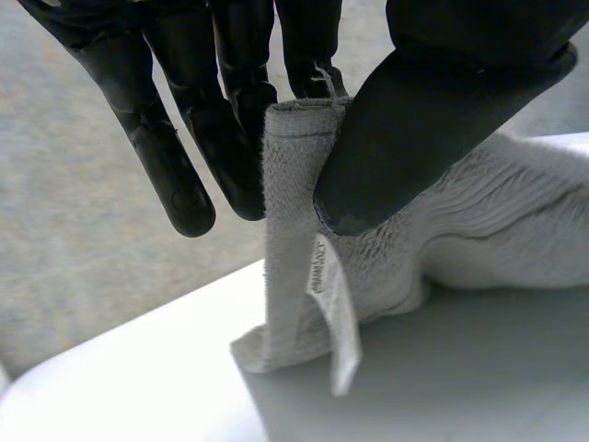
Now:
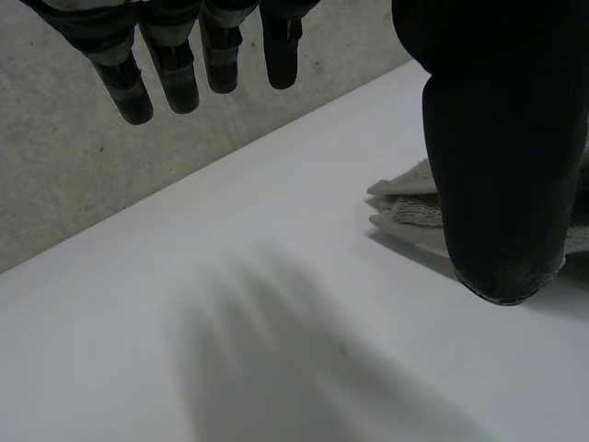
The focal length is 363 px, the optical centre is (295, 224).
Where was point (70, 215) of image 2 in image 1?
[162, 287]
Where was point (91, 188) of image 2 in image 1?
[182, 265]
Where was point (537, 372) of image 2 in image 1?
out of view
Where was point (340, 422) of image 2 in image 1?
out of view
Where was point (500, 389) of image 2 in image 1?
out of view
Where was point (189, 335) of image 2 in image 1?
[304, 413]
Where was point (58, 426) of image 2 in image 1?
out of view
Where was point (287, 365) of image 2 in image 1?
out of view
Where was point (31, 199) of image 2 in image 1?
[134, 271]
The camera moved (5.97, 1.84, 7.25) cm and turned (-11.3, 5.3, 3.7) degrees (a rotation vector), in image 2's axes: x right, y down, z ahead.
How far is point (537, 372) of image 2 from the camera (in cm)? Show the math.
In image 1: out of view, so can't triangulate
Estimated depth ≈ 14.4 cm
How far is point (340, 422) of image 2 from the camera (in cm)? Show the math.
In image 1: out of view, so can't triangulate
Estimated depth ≈ 15.5 cm
